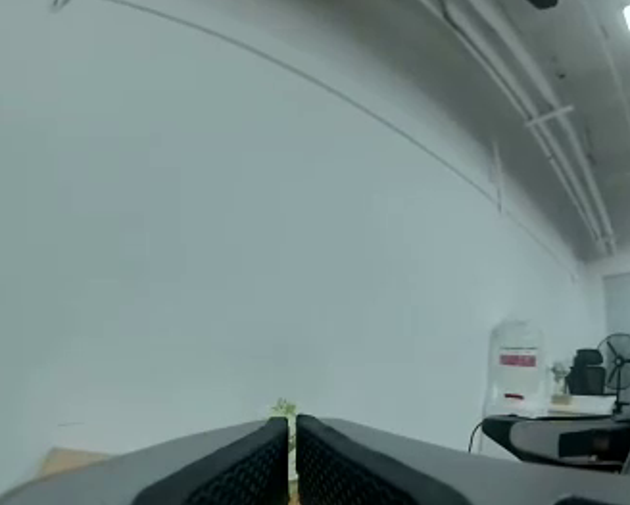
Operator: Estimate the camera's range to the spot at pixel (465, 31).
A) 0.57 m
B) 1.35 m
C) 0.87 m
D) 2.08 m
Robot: B) 1.35 m
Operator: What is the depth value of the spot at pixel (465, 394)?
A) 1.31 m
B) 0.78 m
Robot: A) 1.31 m
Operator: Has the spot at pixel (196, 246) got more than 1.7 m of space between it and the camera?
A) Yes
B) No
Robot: B) No
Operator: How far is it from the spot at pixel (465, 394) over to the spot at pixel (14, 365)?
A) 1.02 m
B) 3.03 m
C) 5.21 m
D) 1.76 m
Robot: D) 1.76 m
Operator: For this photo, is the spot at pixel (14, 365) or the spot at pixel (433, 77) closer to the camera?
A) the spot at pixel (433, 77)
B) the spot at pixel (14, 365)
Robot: B) the spot at pixel (14, 365)
